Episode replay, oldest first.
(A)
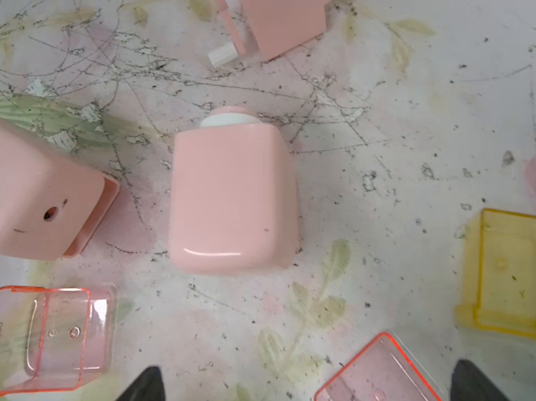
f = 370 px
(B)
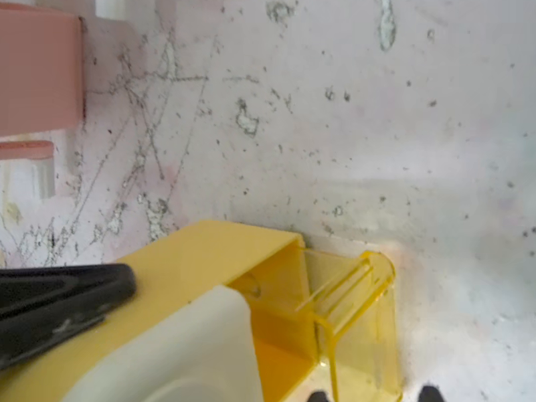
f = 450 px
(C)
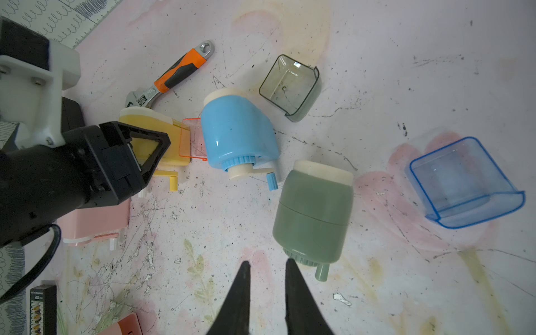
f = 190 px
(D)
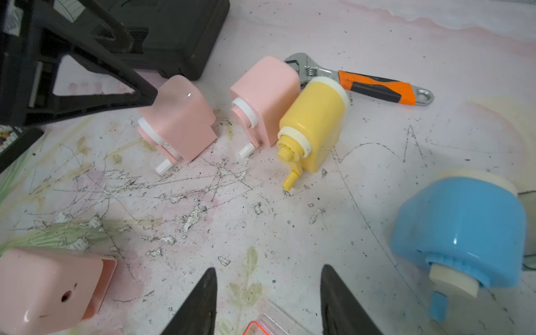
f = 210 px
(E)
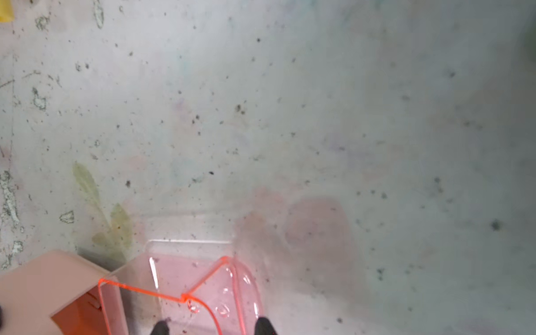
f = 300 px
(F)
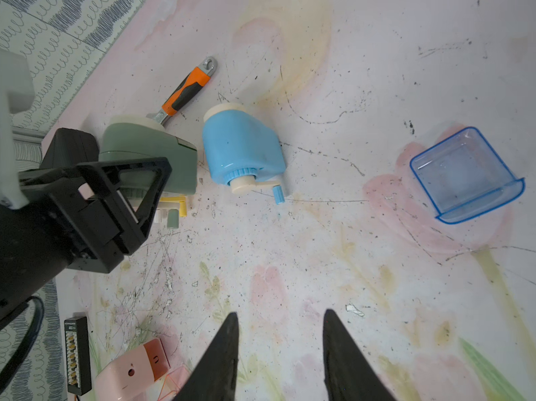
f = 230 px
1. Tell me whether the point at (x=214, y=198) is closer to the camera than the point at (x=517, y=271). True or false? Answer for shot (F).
False
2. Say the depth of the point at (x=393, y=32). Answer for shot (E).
8.9 centimeters
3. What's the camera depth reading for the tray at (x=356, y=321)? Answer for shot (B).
12.4 centimeters
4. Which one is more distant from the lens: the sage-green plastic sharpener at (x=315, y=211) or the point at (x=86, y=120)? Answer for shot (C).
The point at (x=86, y=120)
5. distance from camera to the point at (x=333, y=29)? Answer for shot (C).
22.3 centimeters
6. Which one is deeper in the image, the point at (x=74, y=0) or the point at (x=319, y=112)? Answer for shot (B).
The point at (x=74, y=0)
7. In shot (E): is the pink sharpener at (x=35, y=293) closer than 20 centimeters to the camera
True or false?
True
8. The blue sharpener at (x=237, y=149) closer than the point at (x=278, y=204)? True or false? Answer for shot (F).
True
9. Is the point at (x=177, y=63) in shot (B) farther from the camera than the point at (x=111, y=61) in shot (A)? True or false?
False
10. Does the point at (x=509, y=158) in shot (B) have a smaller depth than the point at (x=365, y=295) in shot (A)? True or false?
True
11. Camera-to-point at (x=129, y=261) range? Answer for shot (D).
24.8 centimeters
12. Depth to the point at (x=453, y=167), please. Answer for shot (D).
24.1 centimeters
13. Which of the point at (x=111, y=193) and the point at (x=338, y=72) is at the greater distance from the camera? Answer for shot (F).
The point at (x=338, y=72)
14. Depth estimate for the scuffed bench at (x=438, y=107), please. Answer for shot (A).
23.9 centimeters
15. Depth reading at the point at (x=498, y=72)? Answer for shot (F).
17.2 centimeters
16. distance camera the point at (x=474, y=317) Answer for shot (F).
17.9 centimeters
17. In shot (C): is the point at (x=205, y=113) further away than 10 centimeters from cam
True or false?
True
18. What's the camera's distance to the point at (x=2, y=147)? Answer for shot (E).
16.4 centimeters
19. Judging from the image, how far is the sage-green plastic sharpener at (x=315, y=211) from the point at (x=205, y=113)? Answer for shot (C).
13.3 centimeters
